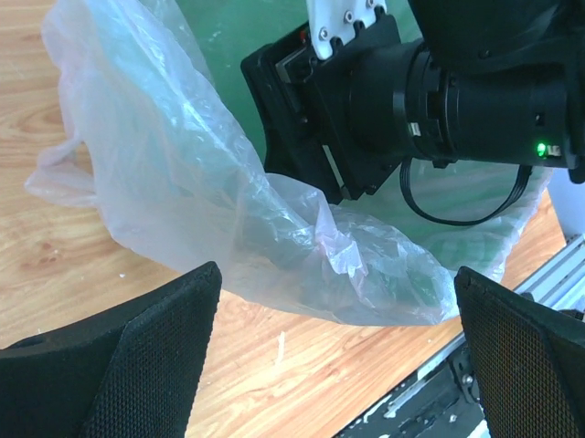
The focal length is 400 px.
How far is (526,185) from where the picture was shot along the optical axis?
0.189 metres

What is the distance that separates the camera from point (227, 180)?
0.125 meters

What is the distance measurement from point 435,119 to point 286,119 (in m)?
0.073

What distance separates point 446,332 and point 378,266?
1.358ft

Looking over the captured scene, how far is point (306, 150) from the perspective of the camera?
0.209 m

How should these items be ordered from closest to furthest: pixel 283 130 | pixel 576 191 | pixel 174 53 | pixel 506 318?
pixel 506 318 → pixel 174 53 → pixel 283 130 → pixel 576 191

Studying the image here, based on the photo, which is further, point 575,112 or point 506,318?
point 575,112

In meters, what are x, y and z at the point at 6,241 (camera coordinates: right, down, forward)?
(-0.211, 0.017, 0.316)

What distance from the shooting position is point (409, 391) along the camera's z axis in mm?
453

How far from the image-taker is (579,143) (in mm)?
132

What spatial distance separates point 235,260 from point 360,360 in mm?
328

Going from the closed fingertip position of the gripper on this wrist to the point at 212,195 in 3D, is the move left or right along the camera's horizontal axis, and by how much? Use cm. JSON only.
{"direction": "left", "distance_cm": 4.2}

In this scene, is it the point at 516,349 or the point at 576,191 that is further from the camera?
the point at 576,191

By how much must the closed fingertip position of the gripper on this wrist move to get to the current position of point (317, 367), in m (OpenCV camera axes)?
(0.010, 0.135, 0.260)

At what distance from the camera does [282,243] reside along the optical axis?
131 millimetres

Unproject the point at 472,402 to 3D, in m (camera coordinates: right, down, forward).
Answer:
(0.234, 0.241, 0.486)

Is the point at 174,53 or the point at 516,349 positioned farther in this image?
the point at 174,53

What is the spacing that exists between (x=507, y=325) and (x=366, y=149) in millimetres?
129

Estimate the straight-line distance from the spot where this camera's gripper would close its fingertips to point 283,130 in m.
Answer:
0.086

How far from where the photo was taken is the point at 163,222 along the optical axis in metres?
0.182

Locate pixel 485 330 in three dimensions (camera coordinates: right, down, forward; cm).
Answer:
(5.7, 3.3, 11.1)

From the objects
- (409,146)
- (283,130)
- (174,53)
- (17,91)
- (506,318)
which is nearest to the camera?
(506,318)

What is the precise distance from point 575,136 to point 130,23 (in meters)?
0.150

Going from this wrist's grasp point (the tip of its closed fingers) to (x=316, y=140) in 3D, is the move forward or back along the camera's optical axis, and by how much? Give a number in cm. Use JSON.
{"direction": "forward", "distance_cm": 6.3}

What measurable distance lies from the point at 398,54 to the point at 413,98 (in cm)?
2.5

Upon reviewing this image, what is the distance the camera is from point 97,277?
33.7cm

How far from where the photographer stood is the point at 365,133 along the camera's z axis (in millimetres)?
196
